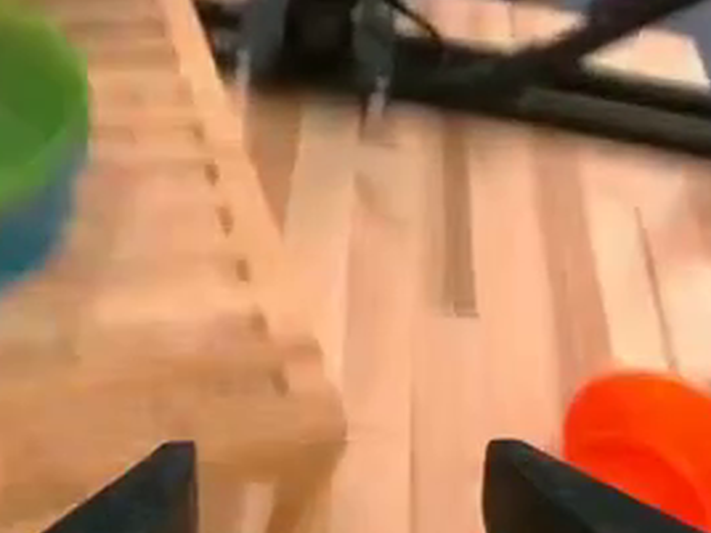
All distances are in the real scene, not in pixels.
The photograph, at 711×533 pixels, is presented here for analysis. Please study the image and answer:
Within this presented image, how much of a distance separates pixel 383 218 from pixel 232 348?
1.162ft

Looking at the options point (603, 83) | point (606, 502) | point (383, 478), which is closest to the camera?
point (606, 502)

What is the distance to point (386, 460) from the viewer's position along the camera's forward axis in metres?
0.504

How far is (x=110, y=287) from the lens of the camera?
31.6 cm

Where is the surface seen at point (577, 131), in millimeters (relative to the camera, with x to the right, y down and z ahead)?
(190, -116, 783)

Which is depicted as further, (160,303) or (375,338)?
(375,338)

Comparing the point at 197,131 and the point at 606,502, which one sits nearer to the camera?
the point at 606,502

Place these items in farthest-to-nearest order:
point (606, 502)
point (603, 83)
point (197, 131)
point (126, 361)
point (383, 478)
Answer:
point (603, 83) → point (383, 478) → point (197, 131) → point (126, 361) → point (606, 502)

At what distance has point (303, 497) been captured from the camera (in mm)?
320

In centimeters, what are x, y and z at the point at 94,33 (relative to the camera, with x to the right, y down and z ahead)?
(-12.8, -11.3, 41.5)

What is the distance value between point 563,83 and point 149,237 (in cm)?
53.5

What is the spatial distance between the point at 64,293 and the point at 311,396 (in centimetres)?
9.9

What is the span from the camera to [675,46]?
0.893m

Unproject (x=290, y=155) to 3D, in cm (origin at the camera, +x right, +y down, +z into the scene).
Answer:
(-5.3, -8.6, 67.8)

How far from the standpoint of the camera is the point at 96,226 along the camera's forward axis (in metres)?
0.335

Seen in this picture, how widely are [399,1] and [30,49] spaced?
0.421 m

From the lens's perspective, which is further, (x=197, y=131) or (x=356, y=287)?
(x=356, y=287)

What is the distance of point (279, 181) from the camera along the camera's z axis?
2.139 ft

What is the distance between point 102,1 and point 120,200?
140mm

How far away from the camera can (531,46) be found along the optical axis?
0.747 metres

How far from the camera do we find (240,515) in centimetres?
45.8

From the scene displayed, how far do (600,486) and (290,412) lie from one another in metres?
0.212

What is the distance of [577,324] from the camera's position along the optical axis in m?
0.620
